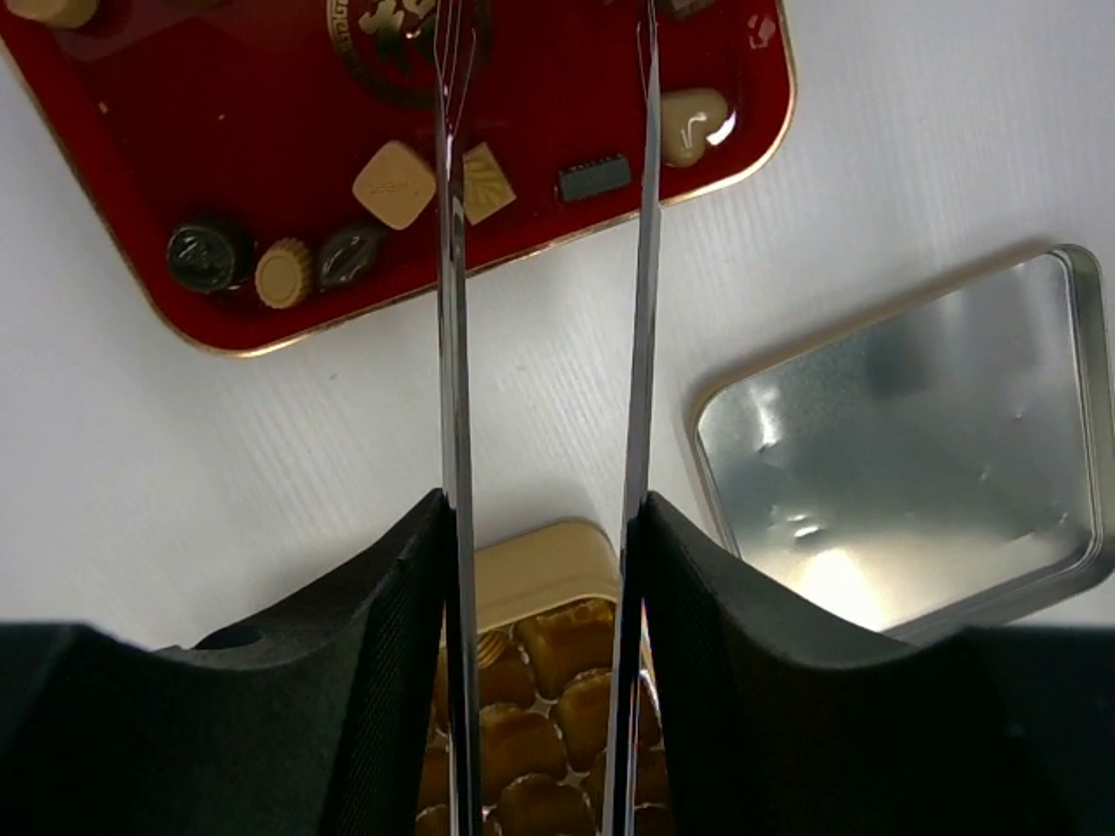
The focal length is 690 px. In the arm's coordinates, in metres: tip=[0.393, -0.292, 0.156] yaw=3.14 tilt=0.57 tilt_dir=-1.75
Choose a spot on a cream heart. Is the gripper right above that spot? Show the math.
Cream heart: at (694, 114)
Spot straight below the gripper: (508, 359)
Error right in the picture ≈ 0.067 m
Error up in the picture ≈ 0.092 m
Picture right, in the arm's axes = (cos(yaw), sin(yaw)) = (cos(3.14), sin(3.14)) = (-1.000, 0.002)
Picture up, in the arm's axes = (-sin(yaw), cos(yaw)) = (-0.002, -1.000)
Move = error right · picture right + error up · picture up = 0.067 · (-1.000, 0.002) + 0.092 · (-0.002, -1.000) = (-0.067, -0.092) m
Goal = tip + move = (0.393, -0.292) + (-0.067, -0.092) = (0.326, -0.384) m
Length of the move = √((-0.067)² + (-0.092)²) = 0.114 m
Lined up (within 0.02 m)? 0.114 ≥ 0.02, so no
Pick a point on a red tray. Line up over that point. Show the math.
Red tray: at (230, 108)
Spot straight below the gripper: (508, 359)
Error right in the picture ≈ -0.095 m
Error up in the picture ≈ 0.094 m
Picture right, in the arm's axes = (cos(yaw), sin(yaw)) = (cos(3.14), sin(3.14)) = (-1.000, 0.002)
Picture up, in the arm's axes = (-sin(yaw), cos(yaw)) = (-0.002, -1.000)
Move = error right · picture right + error up · picture up = -0.095 · (-1.000, 0.002) + 0.094 · (-0.002, -1.000) = (0.095, -0.094) m
Goal = tip + move = (0.393, -0.292) + (0.095, -0.094) = (0.488, -0.386) m
Length of the move = √(0.095² + (-0.094)²) = 0.134 m
Lined up before moving (within 0.02 m)? 0.134 ≥ 0.02, so no
